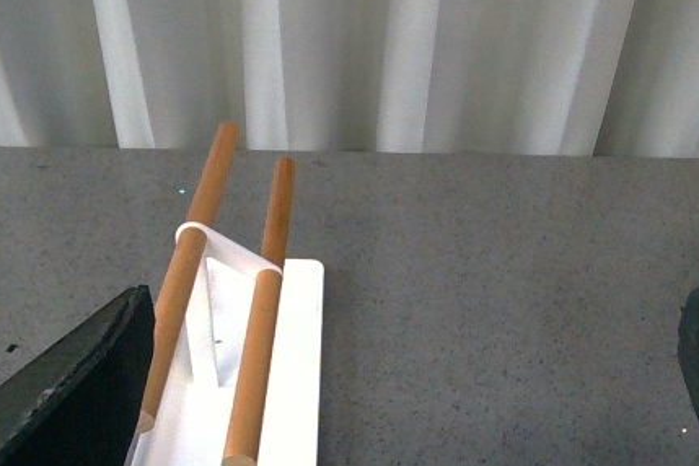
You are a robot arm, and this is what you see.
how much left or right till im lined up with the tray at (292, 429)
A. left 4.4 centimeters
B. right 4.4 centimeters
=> A
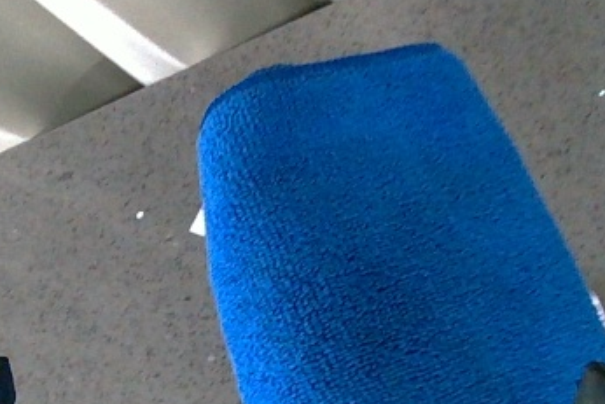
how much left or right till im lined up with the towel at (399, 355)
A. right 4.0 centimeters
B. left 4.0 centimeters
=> A
